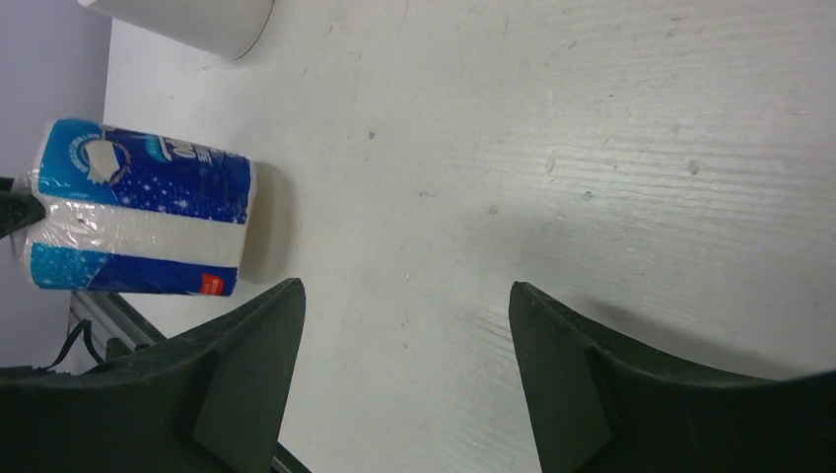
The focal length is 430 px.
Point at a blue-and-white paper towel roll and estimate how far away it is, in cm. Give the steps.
Pixel: (146, 196)
Endpoints: (118, 291), (150, 134)
Size in pixels = √((150 − 118)² + (291 − 134)²) = 160 px
Physical size ≈ 9.6 cm
Distance = focal length × physical size / size in pixels = 430 × 9.6 / 160 = 25.8 cm
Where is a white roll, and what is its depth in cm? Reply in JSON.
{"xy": [219, 25], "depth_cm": 31.6}
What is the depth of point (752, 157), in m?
0.141
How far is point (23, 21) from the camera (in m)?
0.537
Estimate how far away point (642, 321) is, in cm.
16.0
